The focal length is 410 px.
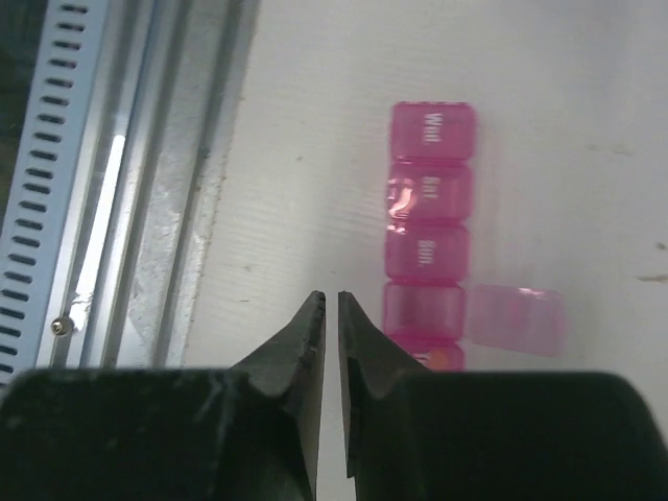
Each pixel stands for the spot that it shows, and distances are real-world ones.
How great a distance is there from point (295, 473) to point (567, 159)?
8.12 inches

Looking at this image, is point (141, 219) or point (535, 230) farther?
point (141, 219)

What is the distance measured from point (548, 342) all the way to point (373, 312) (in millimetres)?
87

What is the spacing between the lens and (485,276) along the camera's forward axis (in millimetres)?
211

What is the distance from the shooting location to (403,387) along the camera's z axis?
3.5 cm

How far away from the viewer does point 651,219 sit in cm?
20.3

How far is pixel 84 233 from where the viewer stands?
23.5cm

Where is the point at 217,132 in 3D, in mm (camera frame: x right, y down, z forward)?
(-66, -68, 227)

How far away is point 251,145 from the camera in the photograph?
0.22 m

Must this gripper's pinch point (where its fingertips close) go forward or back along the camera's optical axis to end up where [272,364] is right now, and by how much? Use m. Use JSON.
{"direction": "back", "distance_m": 0.067}

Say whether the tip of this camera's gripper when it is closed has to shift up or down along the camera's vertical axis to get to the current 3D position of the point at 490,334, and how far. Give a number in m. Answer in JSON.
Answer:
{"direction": "down", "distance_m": 0.024}

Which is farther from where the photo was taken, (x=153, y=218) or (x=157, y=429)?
(x=153, y=218)

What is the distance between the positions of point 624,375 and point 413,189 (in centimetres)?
14.4

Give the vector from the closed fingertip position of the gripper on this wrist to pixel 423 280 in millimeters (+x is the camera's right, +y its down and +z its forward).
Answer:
(43, -5, 43)

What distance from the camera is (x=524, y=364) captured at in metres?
0.21

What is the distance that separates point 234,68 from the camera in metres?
0.23

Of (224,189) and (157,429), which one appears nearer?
(157,429)

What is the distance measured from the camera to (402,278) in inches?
7.61

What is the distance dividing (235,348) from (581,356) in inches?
7.17

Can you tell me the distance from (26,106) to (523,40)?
0.932 feet

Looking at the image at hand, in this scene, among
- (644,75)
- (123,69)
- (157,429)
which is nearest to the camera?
(157,429)

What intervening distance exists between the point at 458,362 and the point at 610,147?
134 mm

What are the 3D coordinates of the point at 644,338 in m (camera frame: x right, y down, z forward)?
(0.156, 0.043, 0.203)

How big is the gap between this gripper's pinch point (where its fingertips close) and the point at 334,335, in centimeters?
7.4

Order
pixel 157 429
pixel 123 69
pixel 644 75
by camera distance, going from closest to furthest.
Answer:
pixel 157 429, pixel 644 75, pixel 123 69

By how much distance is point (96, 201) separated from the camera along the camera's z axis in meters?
0.23

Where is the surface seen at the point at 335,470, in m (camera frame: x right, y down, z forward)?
(0.000, 0.117, 0.218)
